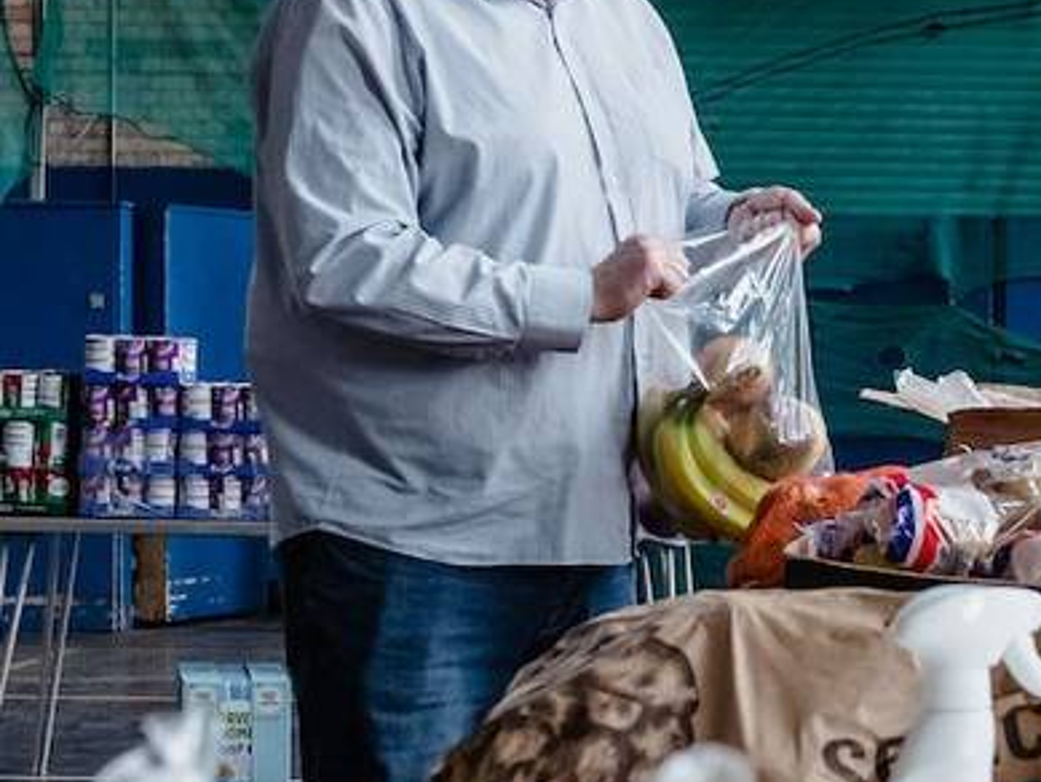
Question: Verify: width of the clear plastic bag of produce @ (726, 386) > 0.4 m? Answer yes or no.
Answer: no

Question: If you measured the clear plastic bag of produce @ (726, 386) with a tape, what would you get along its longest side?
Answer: approximately 0.3 m

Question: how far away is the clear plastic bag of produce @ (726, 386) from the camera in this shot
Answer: approximately 3.8 m

